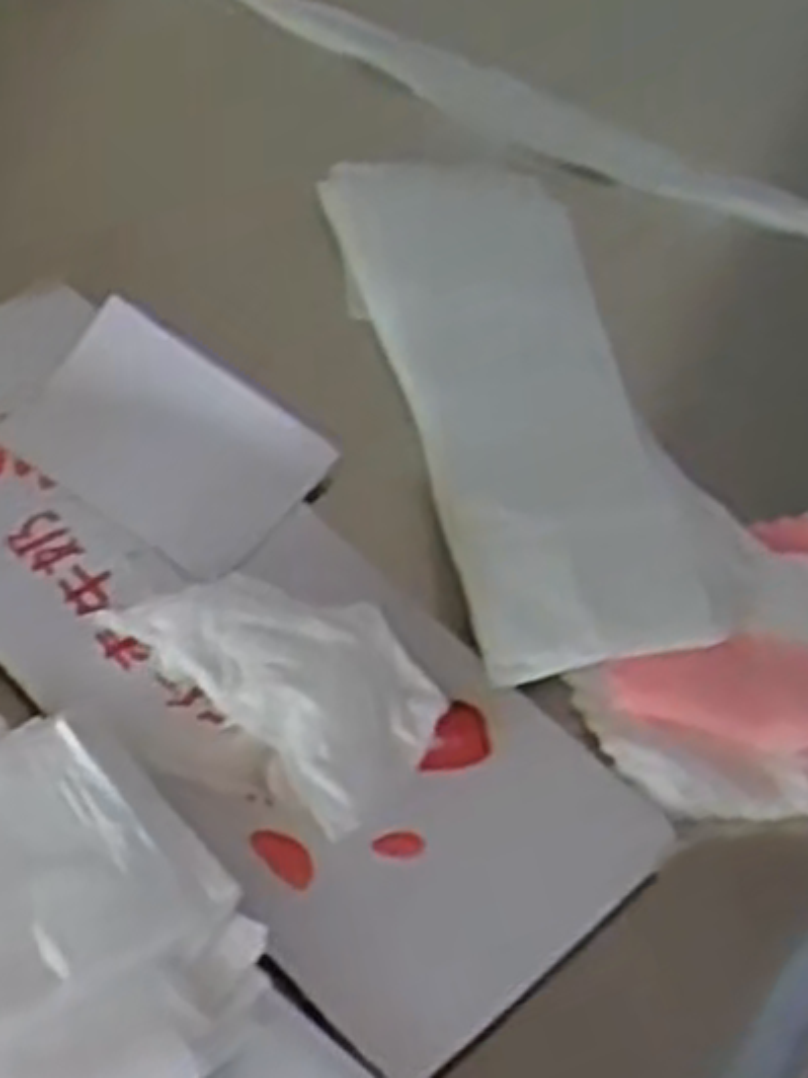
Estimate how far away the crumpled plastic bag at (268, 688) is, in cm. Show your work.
Edges: (127, 606), (356, 829)
Real size ≈ 10.5 cm
Size in pixels = √((356 − 127)² + (829 − 606)²) = 320 px
Focal length ≈ 1610 px
Depth = focal length × real size / size in pixels = 1610 × 10.5 / 320 = 52.8 cm
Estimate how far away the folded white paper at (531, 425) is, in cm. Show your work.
Edges: (455, 168), (635, 657)
Real size ≈ 20.4 cm
Size in pixels = √((635 − 455)² + (657 − 168)²) = 521 px
Depth = focal length × real size / size in pixels = 1610 × 20.4 / 521 = 63.0 cm
